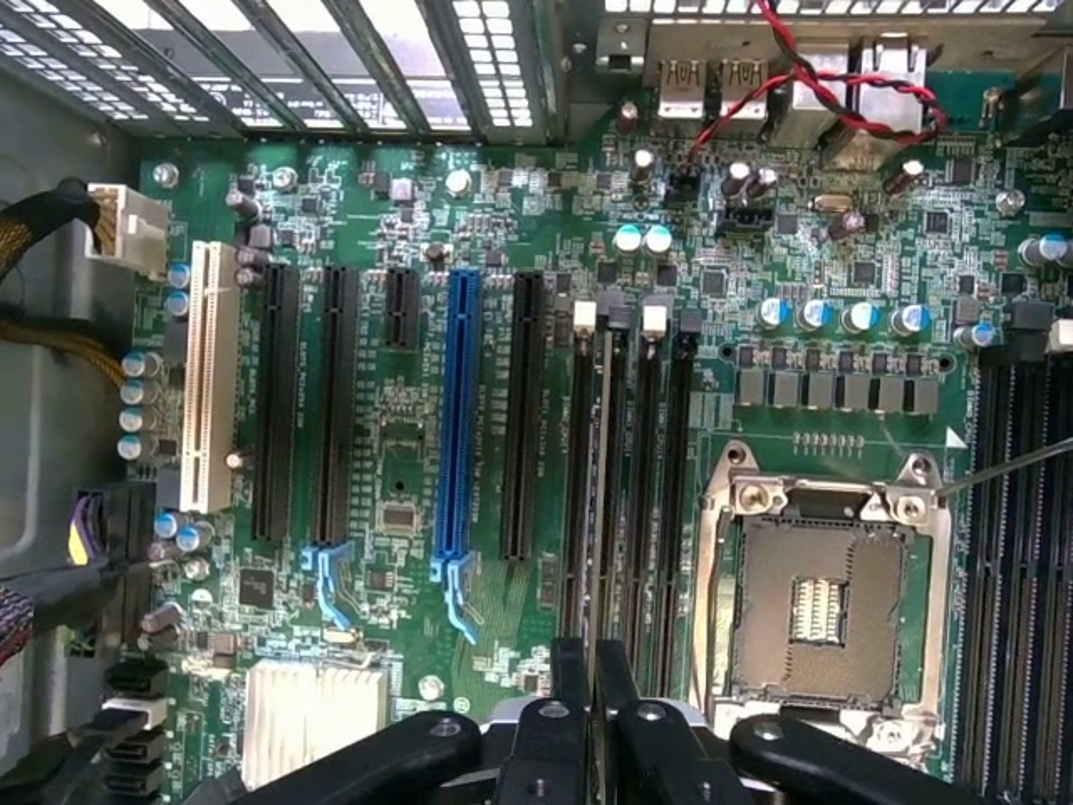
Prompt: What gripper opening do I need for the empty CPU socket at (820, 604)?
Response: The empty CPU socket at (820, 604) is roughly 4.7 centimetres across.

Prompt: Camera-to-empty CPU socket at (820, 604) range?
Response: From where the picture was taken, the empty CPU socket at (820, 604) is about 20.6 centimetres away.

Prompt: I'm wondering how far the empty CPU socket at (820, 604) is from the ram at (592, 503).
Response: The estimated distance from the empty CPU socket at (820, 604) to the ram at (592, 503) is 7.8 centimetres.

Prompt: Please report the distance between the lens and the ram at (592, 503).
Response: The camera is separated from the ram at (592, 503) by 20.9 centimetres.

